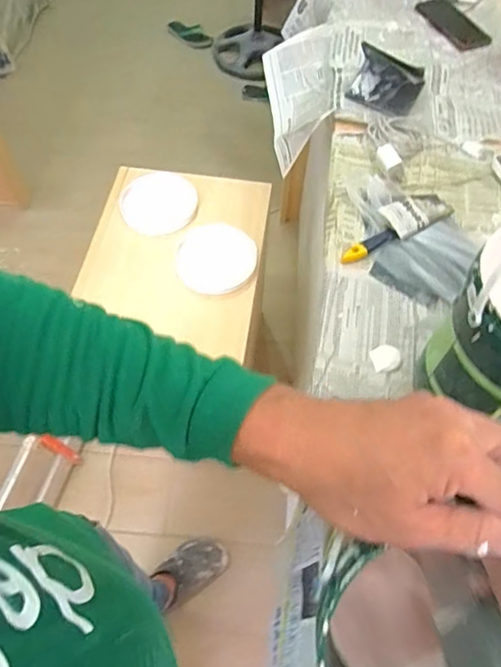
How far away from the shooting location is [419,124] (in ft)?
2.898

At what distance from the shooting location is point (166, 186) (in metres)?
1.208

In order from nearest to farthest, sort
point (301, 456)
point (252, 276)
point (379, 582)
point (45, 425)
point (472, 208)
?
1. point (301, 456)
2. point (45, 425)
3. point (379, 582)
4. point (472, 208)
5. point (252, 276)

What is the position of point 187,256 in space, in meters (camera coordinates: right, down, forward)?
(-0.133, -0.162, 1.089)

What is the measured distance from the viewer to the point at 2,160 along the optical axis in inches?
76.68

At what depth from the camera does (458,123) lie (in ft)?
2.933

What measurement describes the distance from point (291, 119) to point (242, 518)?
3.194 feet

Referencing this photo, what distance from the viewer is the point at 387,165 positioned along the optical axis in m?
0.796

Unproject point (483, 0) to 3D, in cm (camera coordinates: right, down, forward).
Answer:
(47.5, -68.0, 105.8)

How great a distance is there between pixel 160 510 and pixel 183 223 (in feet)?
2.501

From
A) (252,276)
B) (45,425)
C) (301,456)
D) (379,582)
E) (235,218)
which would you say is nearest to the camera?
(301,456)

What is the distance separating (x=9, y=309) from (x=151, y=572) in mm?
1153

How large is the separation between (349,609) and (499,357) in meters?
0.268

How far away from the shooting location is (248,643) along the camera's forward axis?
1.233 metres

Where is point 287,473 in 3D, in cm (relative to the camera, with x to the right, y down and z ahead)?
(2.0, 7.4, 27.1)

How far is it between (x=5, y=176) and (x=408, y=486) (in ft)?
6.901

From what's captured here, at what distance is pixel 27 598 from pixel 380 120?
2.836 feet

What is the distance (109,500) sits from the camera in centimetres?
139.6

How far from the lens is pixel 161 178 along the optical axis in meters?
1.224

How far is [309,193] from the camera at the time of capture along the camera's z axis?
183.8 centimetres

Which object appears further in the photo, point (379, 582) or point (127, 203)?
point (127, 203)

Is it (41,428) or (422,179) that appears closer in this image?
(41,428)

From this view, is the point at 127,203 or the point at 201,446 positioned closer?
the point at 201,446
